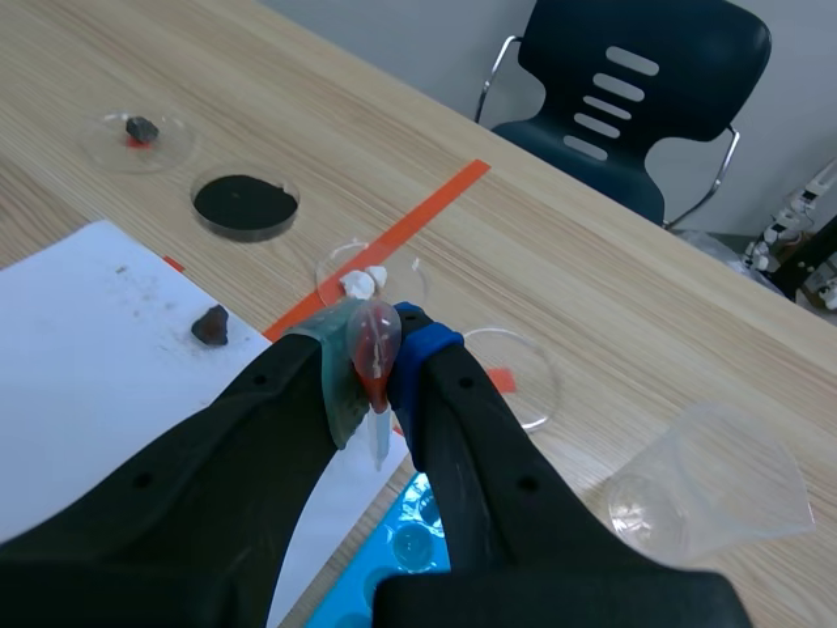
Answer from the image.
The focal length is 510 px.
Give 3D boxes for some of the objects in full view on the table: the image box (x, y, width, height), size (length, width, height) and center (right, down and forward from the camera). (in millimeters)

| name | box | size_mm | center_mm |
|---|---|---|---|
| clear plastic cup | [606, 404, 209, 161] | [85, 77, 92] | [173, 109, 312] |

